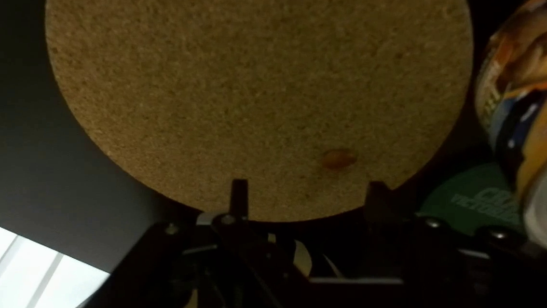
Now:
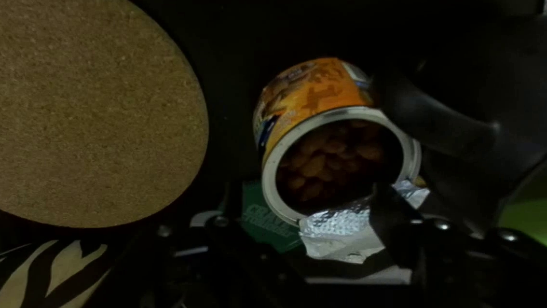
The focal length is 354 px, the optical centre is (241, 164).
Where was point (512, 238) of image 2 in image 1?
on the gripper
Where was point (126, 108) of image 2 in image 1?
[336, 70]
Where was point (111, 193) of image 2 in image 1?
[307, 184]
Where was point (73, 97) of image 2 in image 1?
[261, 65]
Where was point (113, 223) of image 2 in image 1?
[306, 217]
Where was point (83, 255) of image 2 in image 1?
hidden
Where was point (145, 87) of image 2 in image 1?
[371, 31]
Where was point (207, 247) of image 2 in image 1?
on the gripper
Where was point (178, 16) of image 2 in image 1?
out of view
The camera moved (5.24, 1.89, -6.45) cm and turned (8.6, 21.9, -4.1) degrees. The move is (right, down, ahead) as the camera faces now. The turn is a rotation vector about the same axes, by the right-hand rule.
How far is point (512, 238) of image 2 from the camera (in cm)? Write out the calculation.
Match in image 1: it moves with the camera, so can't triangulate
Depth by eye ≈ 11.3 cm
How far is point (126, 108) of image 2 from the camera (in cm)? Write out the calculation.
Match in image 1: (336, 70)
Lens distortion: small
Without the rotation = (336, 70) rotated by (-8.6, -21.9, 4.1) degrees = (202, 129)
Disparity in x = 202 - 126 = 76 px
Pixels from centre = 202 - 241 = -39 px
Depth = (focal length · move right - pixels from centre · move ahead) / disparity = (354 · 5.24 - (-39) · (-6.45)) / 76 = (1854.96 - 251.55) / 76 = 1603.41 / 76 = 21.1 cm
